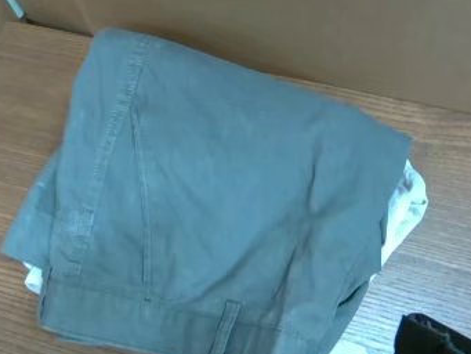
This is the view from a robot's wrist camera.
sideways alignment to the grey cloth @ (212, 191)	Right: 0.02 metres.
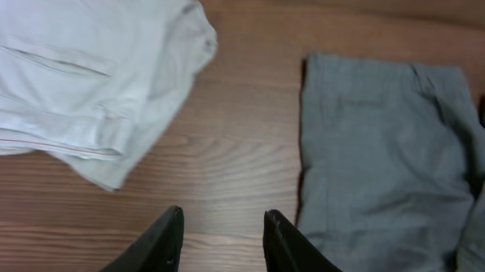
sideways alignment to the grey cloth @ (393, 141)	Right: 0.26 metres.
